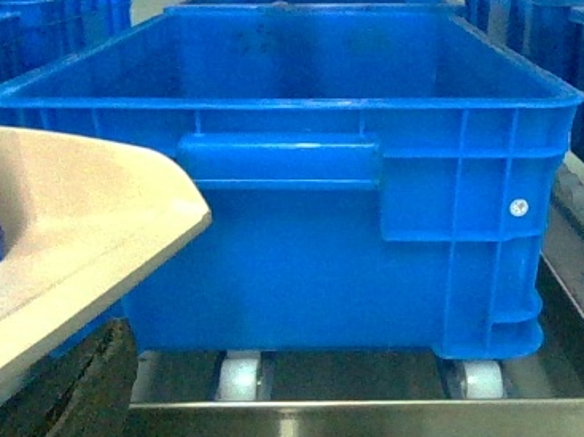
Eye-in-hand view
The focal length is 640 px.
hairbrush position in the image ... Not found.
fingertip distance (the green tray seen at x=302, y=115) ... Not visible.
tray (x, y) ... x=53, y=234
